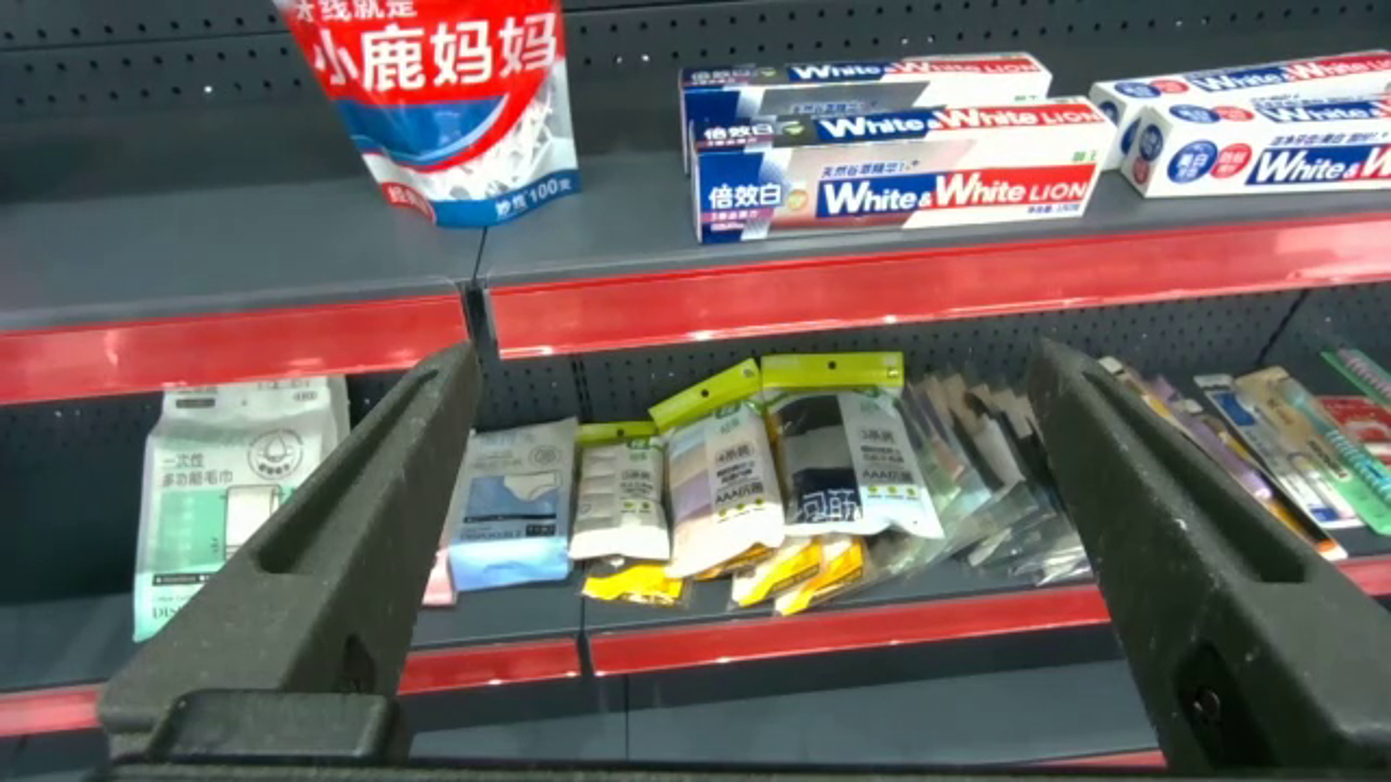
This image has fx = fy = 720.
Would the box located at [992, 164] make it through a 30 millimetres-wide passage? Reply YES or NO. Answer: NO.
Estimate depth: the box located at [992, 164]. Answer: 38.2 centimetres.
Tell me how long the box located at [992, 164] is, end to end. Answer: 22.0 centimetres.
